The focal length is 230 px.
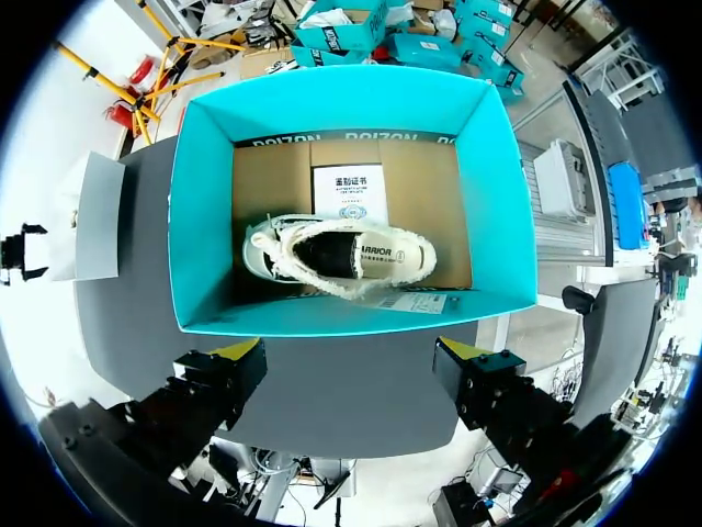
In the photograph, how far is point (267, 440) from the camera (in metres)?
0.351

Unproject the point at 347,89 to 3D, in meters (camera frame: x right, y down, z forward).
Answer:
(-0.006, -0.214, 0.229)

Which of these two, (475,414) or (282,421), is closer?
(475,414)

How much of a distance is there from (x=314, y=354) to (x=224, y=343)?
0.166 metres

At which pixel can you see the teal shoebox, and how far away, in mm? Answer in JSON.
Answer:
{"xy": [197, 219], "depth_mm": 243}

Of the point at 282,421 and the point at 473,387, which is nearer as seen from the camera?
the point at 473,387

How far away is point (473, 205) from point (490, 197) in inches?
1.88

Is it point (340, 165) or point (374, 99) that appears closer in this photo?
point (374, 99)

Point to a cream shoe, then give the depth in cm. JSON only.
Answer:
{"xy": [341, 254], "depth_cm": 27.8}

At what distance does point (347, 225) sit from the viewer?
0.808 ft

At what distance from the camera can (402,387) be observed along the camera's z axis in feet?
1.154

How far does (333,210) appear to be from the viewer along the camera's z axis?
1.134 ft

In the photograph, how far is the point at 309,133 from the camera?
1.038ft

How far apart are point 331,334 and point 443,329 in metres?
0.239

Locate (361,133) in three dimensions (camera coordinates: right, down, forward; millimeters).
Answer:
(15, -200, 322)

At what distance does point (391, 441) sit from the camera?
0.355 metres

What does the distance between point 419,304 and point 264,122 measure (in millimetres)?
326

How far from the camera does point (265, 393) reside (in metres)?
0.349

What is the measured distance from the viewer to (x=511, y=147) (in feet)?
0.675
